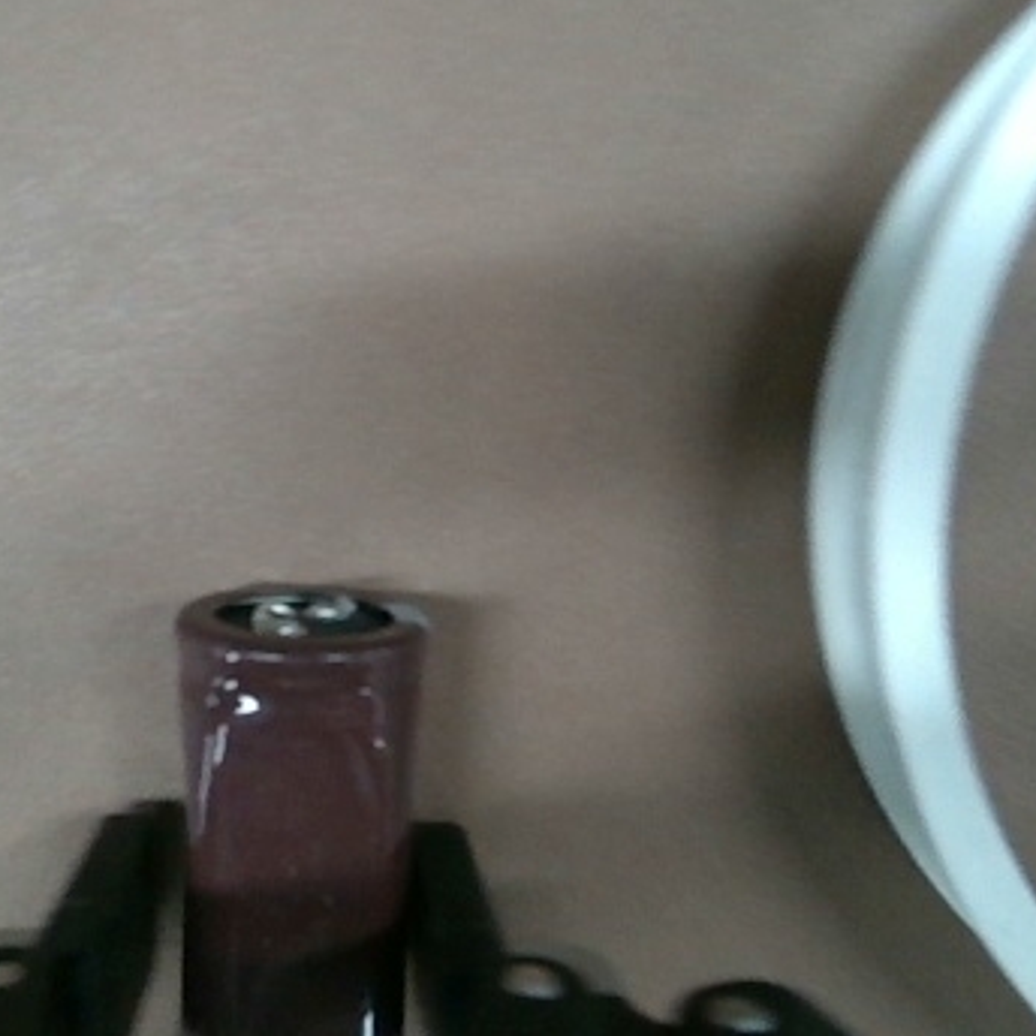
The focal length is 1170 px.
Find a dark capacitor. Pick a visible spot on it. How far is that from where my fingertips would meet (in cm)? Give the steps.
Where the fingertips would meet: pixel (282, 924), depth: about 16.4 cm
Dark capacitor: pixel (302, 865), depth: about 12.9 cm
Forward = object depth - fingertip depth = 12.9 - 16.4 = -3.5 cm
Right of the fingertips: about 0.4 cm
Down from the fingertips: about -2.0 cm
Distance = sqrt(forward^2 + right^2 + down^2) = sqrt((-3.5)^2 + 0.4^2 + (-2.0)^2) = 4.1 cm
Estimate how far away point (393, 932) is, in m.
0.14
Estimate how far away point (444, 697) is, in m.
0.15
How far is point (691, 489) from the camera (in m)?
0.15
